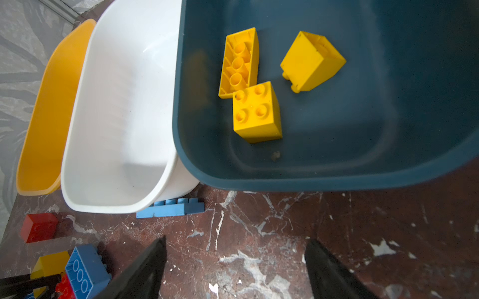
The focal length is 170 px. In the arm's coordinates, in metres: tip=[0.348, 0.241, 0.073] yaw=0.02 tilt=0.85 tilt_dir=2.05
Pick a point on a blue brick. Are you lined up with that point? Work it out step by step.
Blue brick: pixel (85, 269)
Where the gripper would land, going straight down: (264, 229)
Gap right in the picture ≈ -0.220 m
Gap up in the picture ≈ -0.052 m
Picture right, in the arm's axes = (cos(yaw), sin(yaw)) = (cos(0.02), sin(0.02)) = (1.000, 0.020)
Picture up, in the arm's axes = (-sin(yaw), cos(yaw)) = (-0.020, 1.000)
Move = gap right × picture right + gap up × picture up = -0.220 × (1.000, 0.020) + (-0.052) × (-0.020, 1.000) = (-0.219, -0.056) m
Target = tip + move = (0.348, 0.241) + (-0.219, -0.056) = (0.129, 0.185) m
Distance to move = √((-0.219)² + (-0.056)²) = 0.226 m
Lined up (within 0.02 m)? 0.226 ≥ 0.02, so no
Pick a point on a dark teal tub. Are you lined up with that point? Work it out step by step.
Dark teal tub: pixel (383, 128)
Where the gripper would land, going straight down: (264, 229)
Gap right in the picture ≈ 0.094 m
Gap up in the picture ≈ 0.070 m
Picture right, in the arm's axes = (cos(yaw), sin(yaw)) = (cos(0.02), sin(0.02)) = (1.000, 0.020)
Picture up, in the arm's axes = (-sin(yaw), cos(yaw)) = (-0.020, 1.000)
Move = gap right × picture right + gap up × picture up = 0.094 × (1.000, 0.020) + 0.070 × (-0.020, 1.000) = (0.093, 0.072) m
Target = tip + move = (0.348, 0.241) + (0.093, 0.072) = (0.441, 0.313) m
Distance to move = √(0.093² + 0.072²) = 0.118 m
Lined up (within 0.02 m)? 0.118 ≥ 0.02, so no
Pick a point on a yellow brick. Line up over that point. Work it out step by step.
Yellow brick: pixel (313, 61)
Where the gripper would land, going straight down: (264, 229)
Gap right in the picture ≈ 0.055 m
Gap up in the picture ≈ 0.118 m
Picture right, in the arm's axes = (cos(yaw), sin(yaw)) = (cos(0.02), sin(0.02)) = (1.000, 0.020)
Picture up, in the arm's axes = (-sin(yaw), cos(yaw)) = (-0.020, 1.000)
Move = gap right × picture right + gap up × picture up = 0.055 × (1.000, 0.020) + 0.118 × (-0.020, 1.000) = (0.053, 0.119) m
Target = tip + move = (0.348, 0.241) + (0.053, 0.119) = (0.401, 0.360) m
Distance to move = √(0.053² + 0.119²) = 0.130 m
Lined up before the move (within 0.02 m)? 0.130 ≥ 0.02, so no
